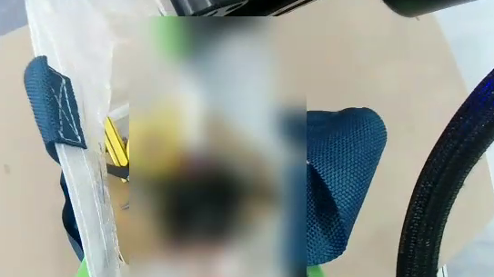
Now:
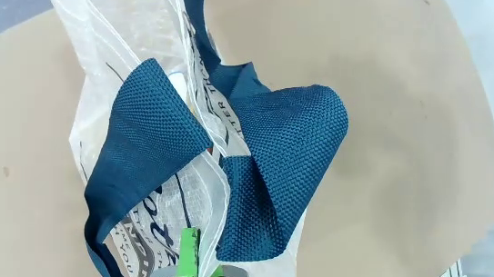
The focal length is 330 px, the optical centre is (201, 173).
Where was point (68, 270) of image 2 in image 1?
[64, 266]
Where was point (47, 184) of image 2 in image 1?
[46, 183]
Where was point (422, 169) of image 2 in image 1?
[408, 178]
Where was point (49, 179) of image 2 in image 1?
[48, 177]
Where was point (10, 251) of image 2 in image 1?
[7, 246]
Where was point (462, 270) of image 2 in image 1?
out of view
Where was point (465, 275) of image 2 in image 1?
out of view
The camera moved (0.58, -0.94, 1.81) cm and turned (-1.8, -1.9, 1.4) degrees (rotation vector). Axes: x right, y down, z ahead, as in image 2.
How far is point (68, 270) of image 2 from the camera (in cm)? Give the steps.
Same point in image 1: (64, 266)
Lens distortion: too large to triangulate
Depth by eye ≈ 37.4 cm
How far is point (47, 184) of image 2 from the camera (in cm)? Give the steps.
Same point in image 1: (46, 183)
Lens distortion: too large to triangulate
Depth by eye ≈ 38.3 cm
